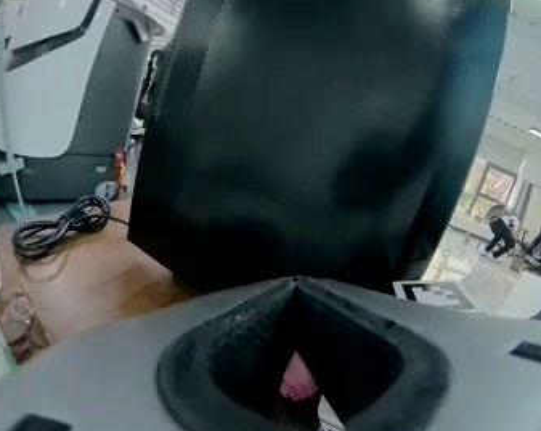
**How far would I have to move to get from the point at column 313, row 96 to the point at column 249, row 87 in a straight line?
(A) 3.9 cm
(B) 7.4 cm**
B

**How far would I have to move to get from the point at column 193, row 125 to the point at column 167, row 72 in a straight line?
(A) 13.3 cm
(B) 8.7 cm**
B

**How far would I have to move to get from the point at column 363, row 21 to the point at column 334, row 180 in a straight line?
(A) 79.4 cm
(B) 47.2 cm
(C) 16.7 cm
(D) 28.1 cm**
C

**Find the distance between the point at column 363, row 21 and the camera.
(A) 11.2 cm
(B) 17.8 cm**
B

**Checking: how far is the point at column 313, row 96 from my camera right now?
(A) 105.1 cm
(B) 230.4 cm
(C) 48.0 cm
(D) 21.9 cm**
D

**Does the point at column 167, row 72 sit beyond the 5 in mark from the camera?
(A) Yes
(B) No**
A

